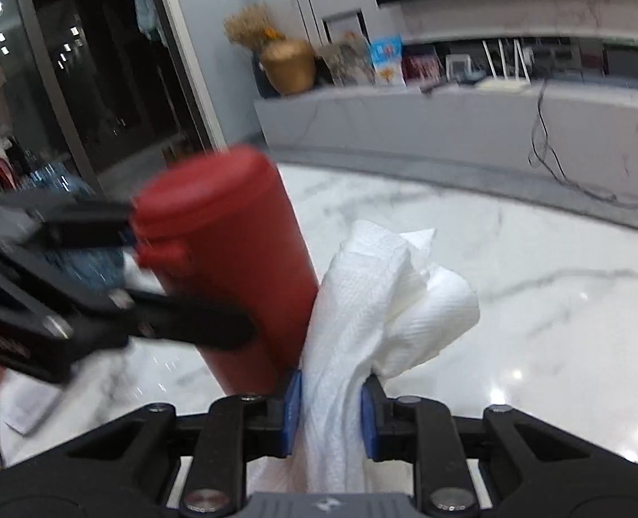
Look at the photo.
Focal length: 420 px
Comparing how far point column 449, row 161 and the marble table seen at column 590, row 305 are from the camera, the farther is point column 449, row 161.
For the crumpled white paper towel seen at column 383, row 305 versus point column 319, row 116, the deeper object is point column 319, row 116.
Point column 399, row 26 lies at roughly 1.72 metres from the camera.
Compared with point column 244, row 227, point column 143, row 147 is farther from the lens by 2.82 metres.
